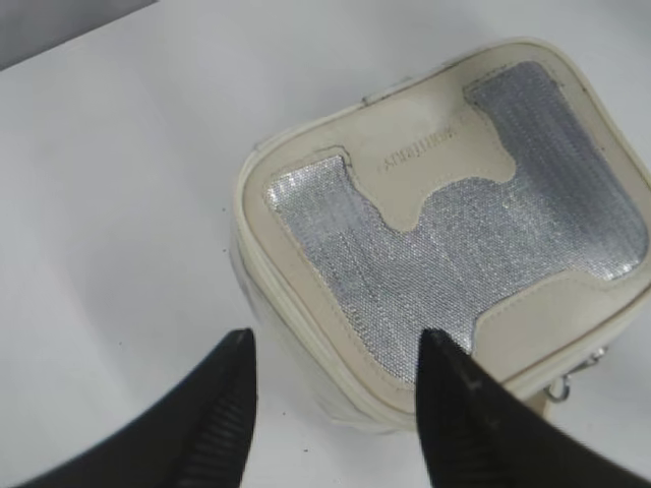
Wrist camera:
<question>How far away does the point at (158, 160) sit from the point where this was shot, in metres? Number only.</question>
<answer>0.394</answer>
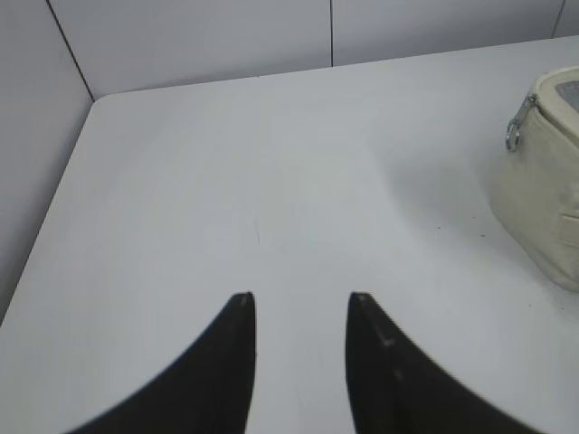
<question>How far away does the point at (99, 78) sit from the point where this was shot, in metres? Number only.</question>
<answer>0.706</answer>
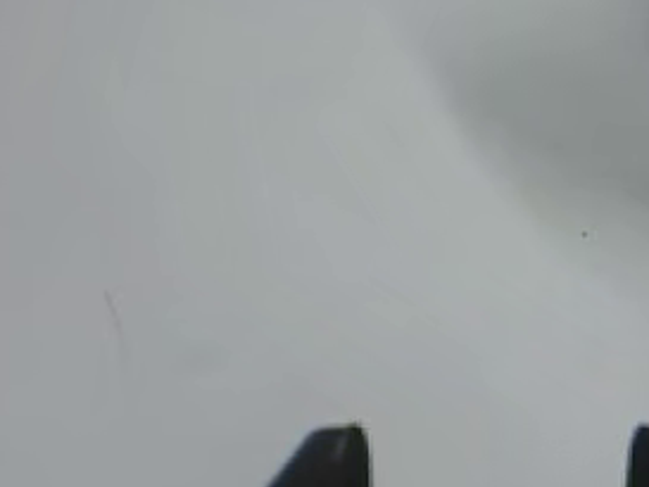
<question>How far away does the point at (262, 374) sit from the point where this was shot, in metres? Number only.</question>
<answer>0.457</answer>
